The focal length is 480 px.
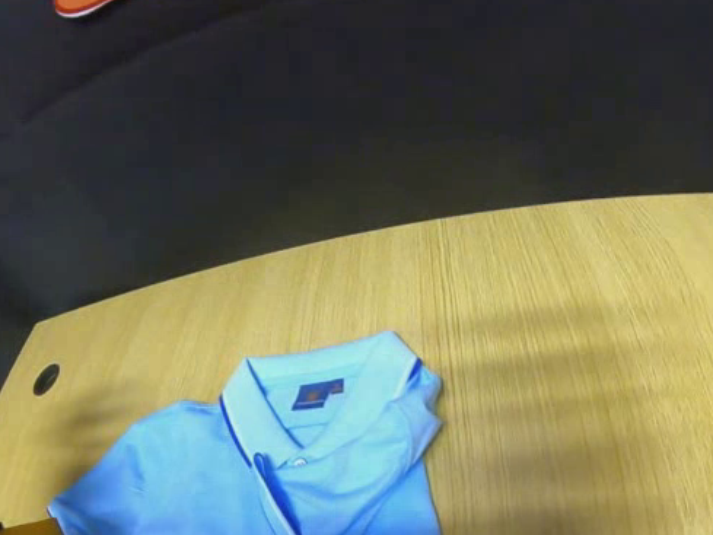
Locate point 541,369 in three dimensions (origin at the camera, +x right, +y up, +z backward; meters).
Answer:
(0.139, -0.082, -0.321)

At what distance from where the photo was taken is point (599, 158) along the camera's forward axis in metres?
0.431

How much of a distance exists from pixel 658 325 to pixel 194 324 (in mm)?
473

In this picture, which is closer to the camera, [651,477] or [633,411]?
[651,477]

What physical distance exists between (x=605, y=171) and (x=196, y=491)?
0.530 m

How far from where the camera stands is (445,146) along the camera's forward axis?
44.6 cm

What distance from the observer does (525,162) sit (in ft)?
1.485

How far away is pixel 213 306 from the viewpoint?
20.87 inches

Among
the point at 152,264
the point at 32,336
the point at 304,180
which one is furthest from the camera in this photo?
the point at 32,336

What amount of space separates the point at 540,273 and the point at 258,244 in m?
0.333

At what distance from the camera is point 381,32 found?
342 mm

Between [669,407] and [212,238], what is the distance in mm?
523

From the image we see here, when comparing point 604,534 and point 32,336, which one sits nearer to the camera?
point 604,534

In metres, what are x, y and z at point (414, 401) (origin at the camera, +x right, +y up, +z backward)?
(0.037, -0.095, -0.279)

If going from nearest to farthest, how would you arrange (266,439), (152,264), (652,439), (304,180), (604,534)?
(604,534) → (652,439) → (266,439) → (304,180) → (152,264)

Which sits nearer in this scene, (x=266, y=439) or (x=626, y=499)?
(x=626, y=499)

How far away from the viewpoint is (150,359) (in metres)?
0.489

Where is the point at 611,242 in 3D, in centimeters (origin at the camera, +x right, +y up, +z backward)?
(25.1, 4.1, -41.9)

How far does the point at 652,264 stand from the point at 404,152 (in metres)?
0.267

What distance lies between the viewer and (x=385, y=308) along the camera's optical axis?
0.433m

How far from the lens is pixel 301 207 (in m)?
0.527

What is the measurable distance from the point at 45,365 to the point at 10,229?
0.238 m

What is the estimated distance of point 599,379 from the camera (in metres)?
0.296
